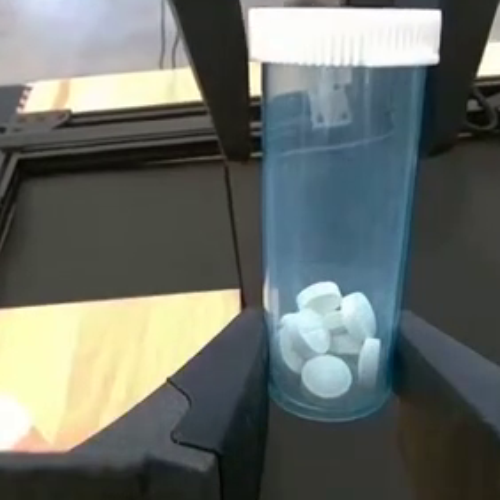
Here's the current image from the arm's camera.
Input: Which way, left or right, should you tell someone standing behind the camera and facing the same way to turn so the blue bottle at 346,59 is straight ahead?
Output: Right
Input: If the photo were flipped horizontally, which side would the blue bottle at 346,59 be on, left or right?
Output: Left
